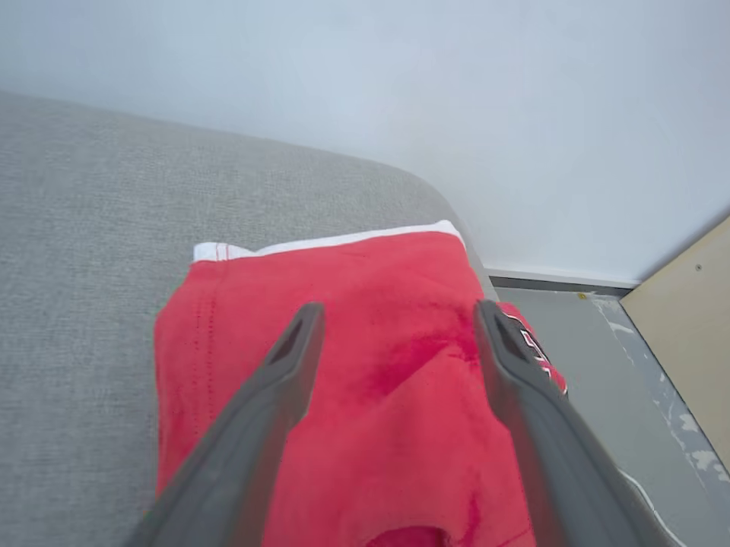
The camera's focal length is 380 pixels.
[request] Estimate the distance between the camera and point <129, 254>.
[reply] That's 8.9 inches.
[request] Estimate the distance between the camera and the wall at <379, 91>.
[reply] That's 19.3 inches.
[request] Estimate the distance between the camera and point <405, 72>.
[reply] That's 18.7 inches.
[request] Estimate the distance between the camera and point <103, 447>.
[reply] That's 6.4 inches.
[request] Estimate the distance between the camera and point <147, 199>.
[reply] That's 10.2 inches.
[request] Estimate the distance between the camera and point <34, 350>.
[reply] That's 7.0 inches.
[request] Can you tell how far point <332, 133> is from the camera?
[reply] Roughly 20.5 inches.
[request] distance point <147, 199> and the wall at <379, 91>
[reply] It's about 13.1 inches.
